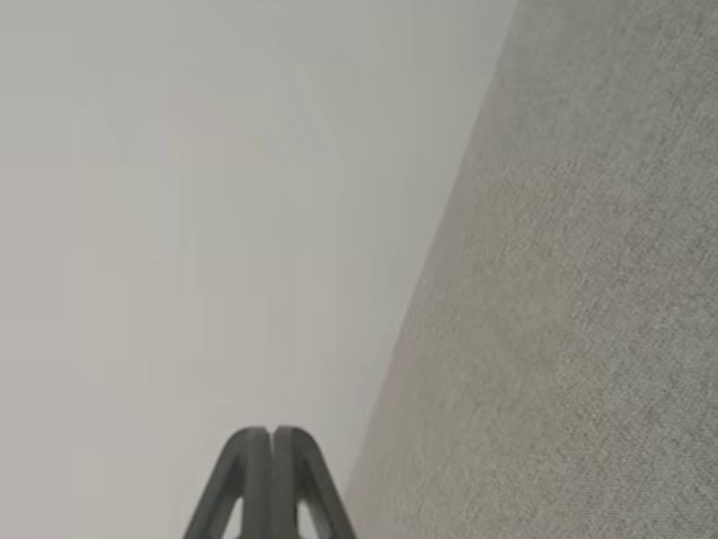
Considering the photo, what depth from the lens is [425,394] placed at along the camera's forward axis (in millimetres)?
345

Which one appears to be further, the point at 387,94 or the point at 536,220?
the point at 387,94

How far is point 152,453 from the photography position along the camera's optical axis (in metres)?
0.692

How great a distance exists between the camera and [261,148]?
2.024ft

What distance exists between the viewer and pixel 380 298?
689 mm

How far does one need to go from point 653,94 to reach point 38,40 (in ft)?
1.538

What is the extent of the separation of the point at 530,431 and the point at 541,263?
0.058 metres

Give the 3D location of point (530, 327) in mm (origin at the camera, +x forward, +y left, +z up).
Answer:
(268, -59, -20)

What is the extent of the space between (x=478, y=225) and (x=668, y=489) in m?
0.159

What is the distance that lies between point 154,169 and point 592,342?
453 millimetres

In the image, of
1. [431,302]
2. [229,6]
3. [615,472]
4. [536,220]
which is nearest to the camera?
[615,472]

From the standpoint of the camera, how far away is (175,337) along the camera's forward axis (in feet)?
2.162

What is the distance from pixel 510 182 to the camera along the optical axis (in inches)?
12.14

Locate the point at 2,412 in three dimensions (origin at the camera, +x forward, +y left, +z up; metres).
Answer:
(0.639, 0.324, -0.127)

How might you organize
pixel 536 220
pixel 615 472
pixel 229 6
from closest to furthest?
1. pixel 615 472
2. pixel 536 220
3. pixel 229 6

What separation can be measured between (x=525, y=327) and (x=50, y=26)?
44.7 centimetres

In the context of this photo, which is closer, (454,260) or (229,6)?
(454,260)

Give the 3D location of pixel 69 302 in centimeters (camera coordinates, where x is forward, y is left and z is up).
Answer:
(62.5, 24.9, -2.7)

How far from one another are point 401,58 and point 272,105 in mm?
105

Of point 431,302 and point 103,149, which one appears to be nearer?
point 431,302

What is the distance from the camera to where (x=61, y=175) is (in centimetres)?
59.0

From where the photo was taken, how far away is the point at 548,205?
0.903 feet

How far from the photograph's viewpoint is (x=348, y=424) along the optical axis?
2.392 feet
